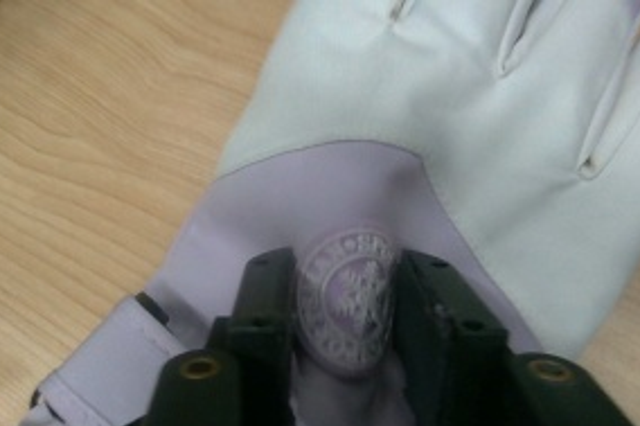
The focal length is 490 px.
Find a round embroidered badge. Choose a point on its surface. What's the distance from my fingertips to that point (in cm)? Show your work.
Where the fingertips would meet: pixel (335, 298), depth ≈ 11.2 cm
Round embroidered badge: pixel (343, 296), depth ≈ 9.2 cm
Ahead = object depth − fingertip depth = 9.2 − 11.2 = -2.0 cm
Right of the fingertips ≈ 0.0 cm
Down from the fingertips ≈ -0.2 cm
Distance = √(ahead² + right² + down²) = √((-2.0)² + 0.0² + (-0.2)²) = 2.0 cm
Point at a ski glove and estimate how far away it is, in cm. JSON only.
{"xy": [451, 167], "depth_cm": 10.4}
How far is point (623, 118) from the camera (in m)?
0.11
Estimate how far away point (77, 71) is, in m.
0.22
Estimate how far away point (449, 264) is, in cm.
9.2
